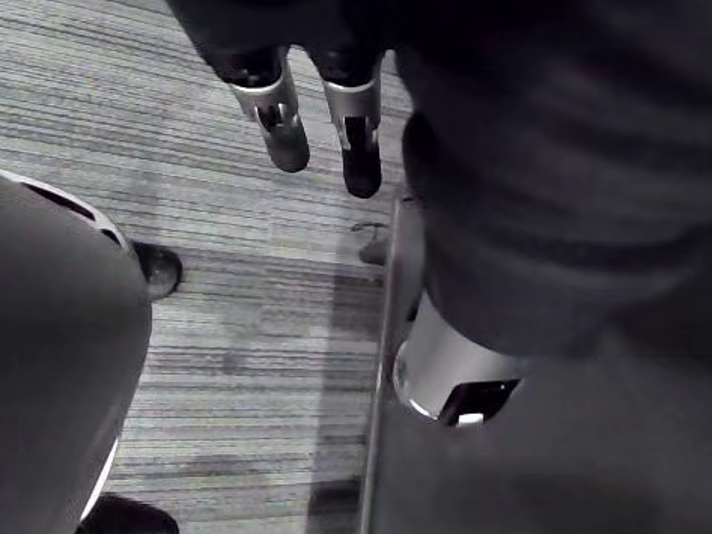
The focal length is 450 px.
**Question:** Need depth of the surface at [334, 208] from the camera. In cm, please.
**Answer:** It's 59.5 cm away.

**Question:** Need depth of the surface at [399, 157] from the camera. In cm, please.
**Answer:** It's 60.7 cm away.

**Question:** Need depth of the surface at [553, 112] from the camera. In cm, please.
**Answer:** It's 6.2 cm away.

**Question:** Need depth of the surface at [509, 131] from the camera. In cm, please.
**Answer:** It's 6.8 cm away.

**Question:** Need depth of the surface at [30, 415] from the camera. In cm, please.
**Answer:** It's 12.7 cm away.

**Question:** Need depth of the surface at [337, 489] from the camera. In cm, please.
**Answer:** It's 62.1 cm away.

